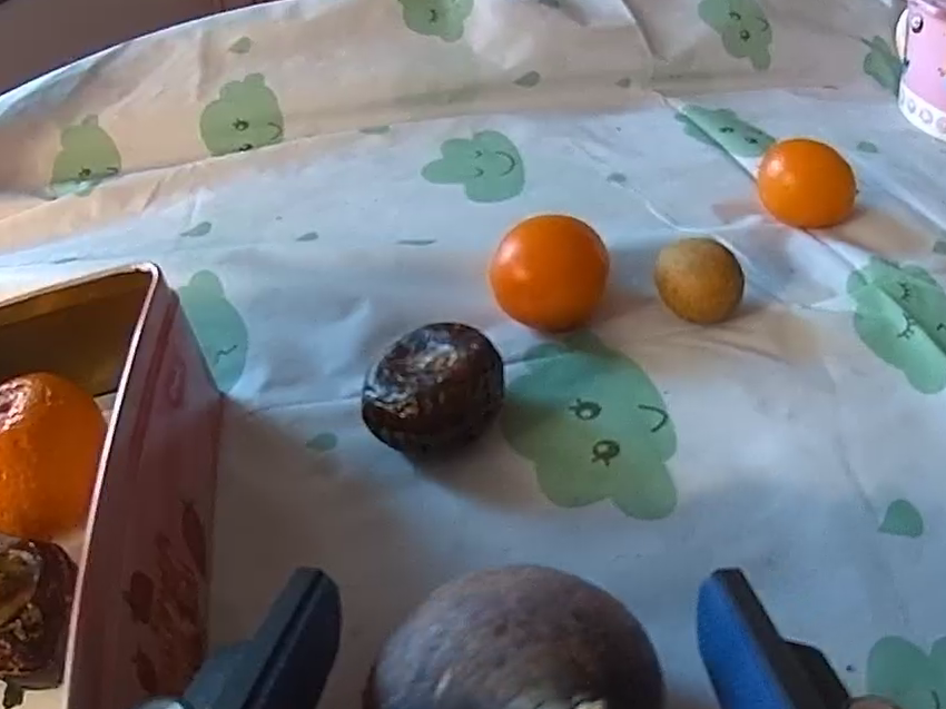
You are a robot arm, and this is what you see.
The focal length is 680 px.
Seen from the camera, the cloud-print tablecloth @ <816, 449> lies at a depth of 16.7 cm.
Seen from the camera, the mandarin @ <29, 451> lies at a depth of 13.5 cm.
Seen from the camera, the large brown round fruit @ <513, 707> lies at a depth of 8.5 cm.
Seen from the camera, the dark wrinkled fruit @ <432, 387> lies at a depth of 16.0 cm.
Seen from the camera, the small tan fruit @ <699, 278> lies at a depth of 19.2 cm.
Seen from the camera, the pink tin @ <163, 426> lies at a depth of 14.0 cm.
